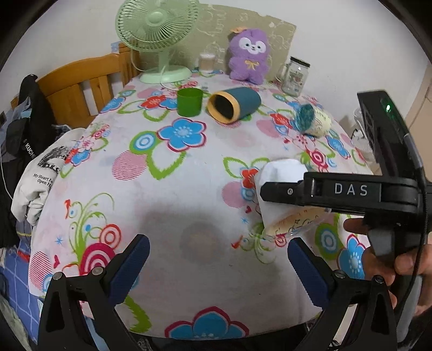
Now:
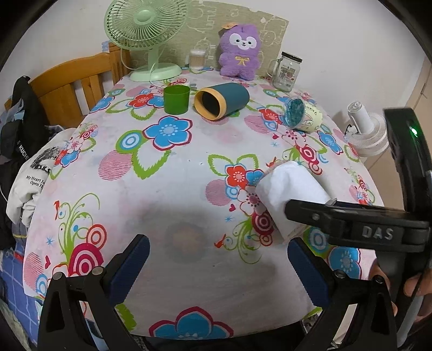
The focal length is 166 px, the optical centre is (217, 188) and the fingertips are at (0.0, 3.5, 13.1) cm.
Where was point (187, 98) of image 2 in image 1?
[200, 101]
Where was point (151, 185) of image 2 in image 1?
[167, 186]
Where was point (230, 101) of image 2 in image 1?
[243, 104]
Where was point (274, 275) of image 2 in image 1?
[289, 275]
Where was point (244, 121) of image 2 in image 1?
[256, 125]
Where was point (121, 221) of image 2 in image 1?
[136, 221]
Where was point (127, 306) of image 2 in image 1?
[142, 307]
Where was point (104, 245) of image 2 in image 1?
[119, 245]
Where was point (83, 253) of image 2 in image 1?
[95, 253]
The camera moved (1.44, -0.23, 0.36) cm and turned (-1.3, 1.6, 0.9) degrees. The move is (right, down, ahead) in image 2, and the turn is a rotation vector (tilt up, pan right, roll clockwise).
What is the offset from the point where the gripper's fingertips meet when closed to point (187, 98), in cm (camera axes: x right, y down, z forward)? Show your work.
In image 1: (200, 101)
Lens distortion: too large to triangulate
Depth ≈ 27.8 cm
Right of the camera ≈ -5.6 cm
Down from the camera ≈ -16.9 cm
Offset = (right, down, depth) − fingertips = (-5.6, -16.9, 27.8) − (0.0, 3.5, 13.1) = (-5.6, -20.4, 14.7) cm
Between the fingers? no
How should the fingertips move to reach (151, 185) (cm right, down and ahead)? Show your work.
In image 1: (167, 186)
Lens distortion: too large to triangulate
Depth ≈ 19.8 cm
Right of the camera ≈ -8.3 cm
Down from the camera ≈ -0.3 cm
Offset = (right, down, depth) − fingertips = (-8.3, -0.3, 19.8) − (0.0, 3.5, 13.1) = (-8.3, -3.8, 6.7) cm
Between the fingers? no
